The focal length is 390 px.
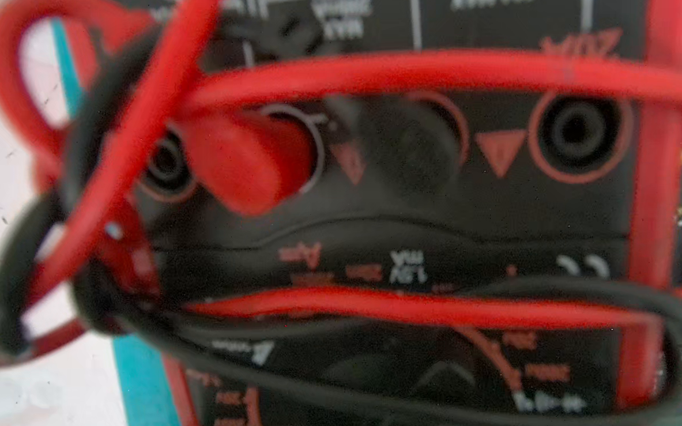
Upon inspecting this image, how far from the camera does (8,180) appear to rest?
8.34 inches

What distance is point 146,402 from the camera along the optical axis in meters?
0.10

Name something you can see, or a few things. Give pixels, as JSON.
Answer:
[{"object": "red multimeter", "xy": [404, 223]}]

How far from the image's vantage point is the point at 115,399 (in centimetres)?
22.2

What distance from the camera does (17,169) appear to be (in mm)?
211

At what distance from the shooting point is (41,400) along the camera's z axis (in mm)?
226
